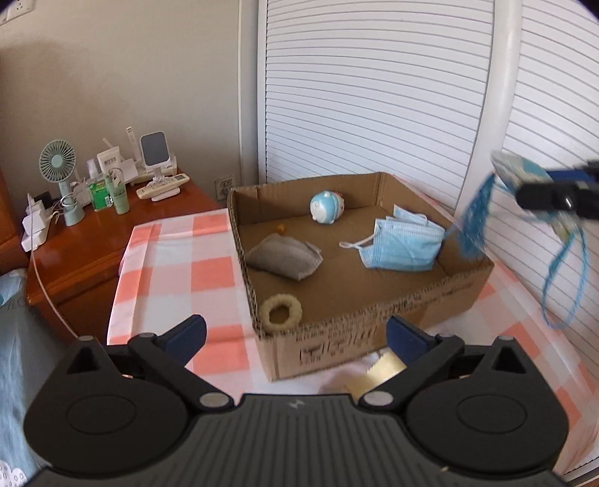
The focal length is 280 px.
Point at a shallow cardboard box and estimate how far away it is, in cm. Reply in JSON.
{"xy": [374, 311], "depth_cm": 20.6}
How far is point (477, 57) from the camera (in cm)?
33.1
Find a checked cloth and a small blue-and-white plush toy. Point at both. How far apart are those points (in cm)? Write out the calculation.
Checked cloth: at (176, 262), depth ≈ 35.5 cm
Small blue-and-white plush toy: at (327, 207), depth ≈ 38.5 cm
Difference in the image plane ≈ 21.9 cm
Depth difference = 38.5 - 35.5 = 3.0 cm
Total distance = √(difference in the image plane² + depth difference²) = √(21.9² + 3.0²) = 22.1 cm
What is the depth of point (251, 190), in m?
0.379
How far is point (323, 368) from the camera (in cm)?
24.3
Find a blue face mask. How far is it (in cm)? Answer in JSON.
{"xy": [403, 245], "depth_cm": 32.0}
